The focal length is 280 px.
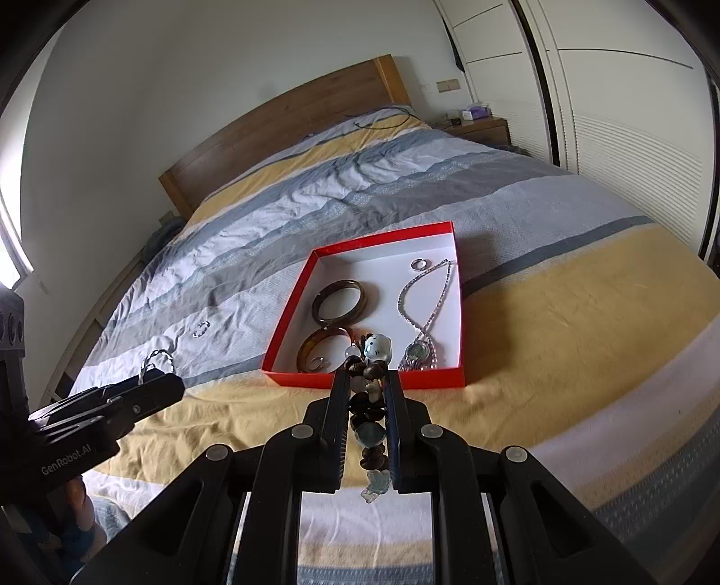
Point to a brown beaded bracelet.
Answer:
[367,401]

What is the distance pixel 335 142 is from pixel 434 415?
1461mm

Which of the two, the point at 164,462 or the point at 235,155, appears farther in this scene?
the point at 235,155

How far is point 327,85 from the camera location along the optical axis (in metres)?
1.342

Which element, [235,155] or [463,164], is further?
[235,155]

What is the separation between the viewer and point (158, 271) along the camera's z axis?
43.59 inches

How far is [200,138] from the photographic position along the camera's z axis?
4.745 ft

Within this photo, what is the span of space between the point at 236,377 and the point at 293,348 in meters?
0.096

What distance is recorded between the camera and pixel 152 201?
1.641 meters

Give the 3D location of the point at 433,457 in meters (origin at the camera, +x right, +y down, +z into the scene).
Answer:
(0.019, 0.043, 0.069)

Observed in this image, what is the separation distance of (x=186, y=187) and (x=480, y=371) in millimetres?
2231

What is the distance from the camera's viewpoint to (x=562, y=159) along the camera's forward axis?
100.7 centimetres

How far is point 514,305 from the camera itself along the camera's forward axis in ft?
0.810

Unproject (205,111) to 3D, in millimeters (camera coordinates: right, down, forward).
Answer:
(-1123, -1368, 1331)

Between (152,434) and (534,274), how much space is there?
560mm

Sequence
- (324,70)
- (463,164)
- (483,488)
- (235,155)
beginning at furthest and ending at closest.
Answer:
(235,155) → (324,70) → (463,164) → (483,488)

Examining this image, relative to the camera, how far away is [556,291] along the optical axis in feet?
0.767

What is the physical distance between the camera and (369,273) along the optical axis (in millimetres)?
376
